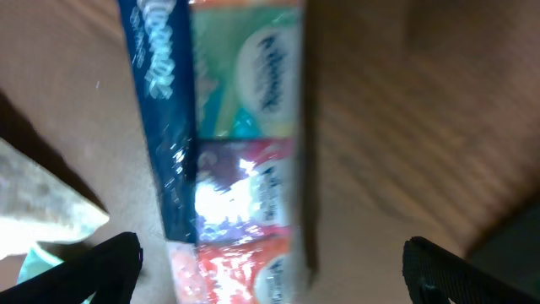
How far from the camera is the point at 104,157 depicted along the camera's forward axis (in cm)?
18.6

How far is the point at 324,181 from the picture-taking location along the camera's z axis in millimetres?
190

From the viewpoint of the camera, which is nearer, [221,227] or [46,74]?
[221,227]

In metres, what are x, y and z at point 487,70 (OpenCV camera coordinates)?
(0.130, -0.049, 0.164)

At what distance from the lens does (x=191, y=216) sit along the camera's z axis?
0.13m

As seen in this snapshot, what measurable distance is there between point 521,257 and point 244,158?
196 millimetres

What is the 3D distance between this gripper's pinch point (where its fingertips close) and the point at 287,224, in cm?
4.4

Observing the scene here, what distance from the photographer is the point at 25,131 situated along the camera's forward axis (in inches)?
7.09

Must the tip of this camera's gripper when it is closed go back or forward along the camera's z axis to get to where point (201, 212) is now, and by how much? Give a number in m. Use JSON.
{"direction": "forward", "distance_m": 0.036}

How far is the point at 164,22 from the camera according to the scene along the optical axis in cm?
10.5

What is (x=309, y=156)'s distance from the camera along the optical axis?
7.24 inches

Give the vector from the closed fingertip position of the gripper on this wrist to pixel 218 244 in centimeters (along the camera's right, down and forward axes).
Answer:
(-2.6, 1.3, 4.2)

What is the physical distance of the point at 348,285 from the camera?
0.22 metres

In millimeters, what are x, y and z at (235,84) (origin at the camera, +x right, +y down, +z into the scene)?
(-15, -28, 112)

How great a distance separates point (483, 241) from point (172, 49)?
247 millimetres

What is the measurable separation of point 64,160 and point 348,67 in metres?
0.20

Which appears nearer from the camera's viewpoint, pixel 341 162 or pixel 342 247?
pixel 341 162

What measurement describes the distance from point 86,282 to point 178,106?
0.230ft

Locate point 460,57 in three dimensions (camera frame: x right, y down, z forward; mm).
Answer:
(112, -57, 162)

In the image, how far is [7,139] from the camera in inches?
7.17

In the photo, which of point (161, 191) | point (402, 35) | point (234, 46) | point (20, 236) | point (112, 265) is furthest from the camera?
point (20, 236)

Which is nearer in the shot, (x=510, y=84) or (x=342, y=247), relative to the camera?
(x=510, y=84)

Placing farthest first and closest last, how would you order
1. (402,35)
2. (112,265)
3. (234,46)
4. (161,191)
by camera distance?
1. (402,35)
2. (161,191)
3. (234,46)
4. (112,265)

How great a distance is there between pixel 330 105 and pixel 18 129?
0.20 metres

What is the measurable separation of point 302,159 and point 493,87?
12.6 centimetres

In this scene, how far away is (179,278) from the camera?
0.15 meters

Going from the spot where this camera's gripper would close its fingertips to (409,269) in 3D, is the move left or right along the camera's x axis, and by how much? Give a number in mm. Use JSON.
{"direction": "right", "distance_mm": 47}
